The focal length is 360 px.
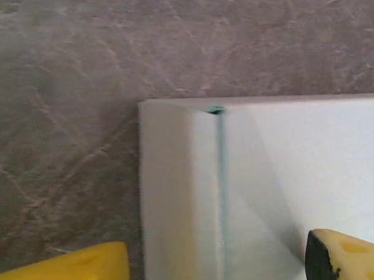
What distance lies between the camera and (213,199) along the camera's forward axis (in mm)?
84

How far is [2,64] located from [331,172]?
0.307ft

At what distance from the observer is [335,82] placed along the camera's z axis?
0.15m

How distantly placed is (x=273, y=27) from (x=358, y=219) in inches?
2.95

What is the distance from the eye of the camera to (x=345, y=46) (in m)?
0.15

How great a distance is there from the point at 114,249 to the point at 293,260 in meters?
0.05

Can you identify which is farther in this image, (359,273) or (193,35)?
(193,35)

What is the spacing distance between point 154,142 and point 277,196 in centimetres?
3.7

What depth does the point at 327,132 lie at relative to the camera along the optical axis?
0.10 meters

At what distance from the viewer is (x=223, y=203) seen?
85 millimetres

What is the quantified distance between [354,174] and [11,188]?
0.317 feet

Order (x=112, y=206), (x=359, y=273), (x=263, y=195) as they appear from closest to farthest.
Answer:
(x=359, y=273) < (x=263, y=195) < (x=112, y=206)

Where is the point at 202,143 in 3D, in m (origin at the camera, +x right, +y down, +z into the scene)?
(0.004, 0.001, 0.081)

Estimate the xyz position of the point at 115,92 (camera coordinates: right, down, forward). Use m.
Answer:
(-0.022, -0.015, 0.110)

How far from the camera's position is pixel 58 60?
0.335 ft

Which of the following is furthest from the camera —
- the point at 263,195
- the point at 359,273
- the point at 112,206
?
the point at 112,206

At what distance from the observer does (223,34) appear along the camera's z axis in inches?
4.91

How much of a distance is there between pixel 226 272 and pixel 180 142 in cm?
3.3

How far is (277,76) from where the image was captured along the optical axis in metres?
0.14

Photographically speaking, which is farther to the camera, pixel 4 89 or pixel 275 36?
pixel 275 36

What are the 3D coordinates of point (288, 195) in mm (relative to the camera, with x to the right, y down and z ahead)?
(26, 14, 94)

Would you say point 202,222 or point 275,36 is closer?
point 202,222

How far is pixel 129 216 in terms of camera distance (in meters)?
0.12
